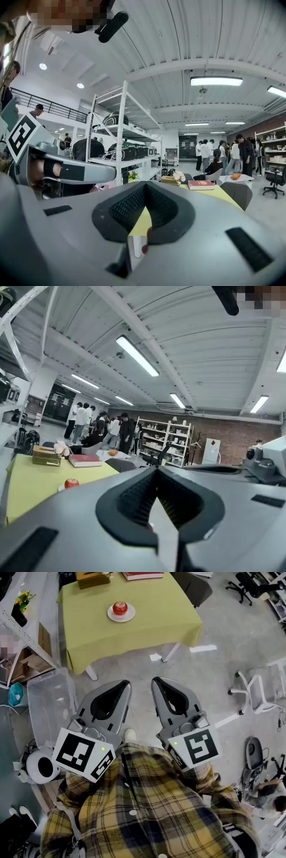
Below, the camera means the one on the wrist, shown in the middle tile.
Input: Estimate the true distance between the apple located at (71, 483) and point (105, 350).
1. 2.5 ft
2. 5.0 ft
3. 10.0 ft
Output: 3
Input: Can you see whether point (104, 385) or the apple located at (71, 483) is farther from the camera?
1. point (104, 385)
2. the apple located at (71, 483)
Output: 1
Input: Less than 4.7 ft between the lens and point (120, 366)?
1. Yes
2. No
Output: 2
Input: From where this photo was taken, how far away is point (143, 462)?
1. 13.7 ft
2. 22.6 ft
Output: 1
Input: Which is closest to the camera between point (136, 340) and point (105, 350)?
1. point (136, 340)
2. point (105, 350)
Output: 1
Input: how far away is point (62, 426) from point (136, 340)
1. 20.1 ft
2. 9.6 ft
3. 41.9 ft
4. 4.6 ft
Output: 1
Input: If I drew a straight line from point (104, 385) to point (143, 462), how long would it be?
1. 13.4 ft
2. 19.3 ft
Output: 1
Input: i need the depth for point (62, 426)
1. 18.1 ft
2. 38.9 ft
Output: 1
